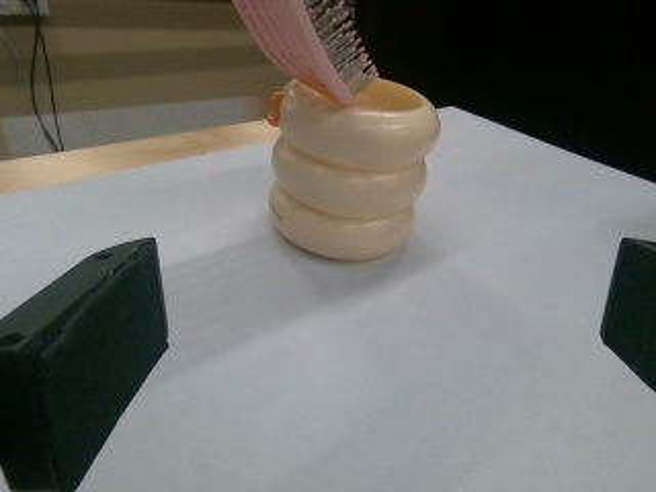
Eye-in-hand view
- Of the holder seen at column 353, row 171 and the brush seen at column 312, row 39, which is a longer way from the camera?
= holder
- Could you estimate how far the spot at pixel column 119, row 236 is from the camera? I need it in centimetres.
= 28.7
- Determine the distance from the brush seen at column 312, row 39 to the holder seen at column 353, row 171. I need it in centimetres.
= 7.7
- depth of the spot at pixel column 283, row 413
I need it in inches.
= 7.7
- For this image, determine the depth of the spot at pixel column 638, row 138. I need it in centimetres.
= 102.1
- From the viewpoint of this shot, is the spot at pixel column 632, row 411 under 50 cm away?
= Yes.
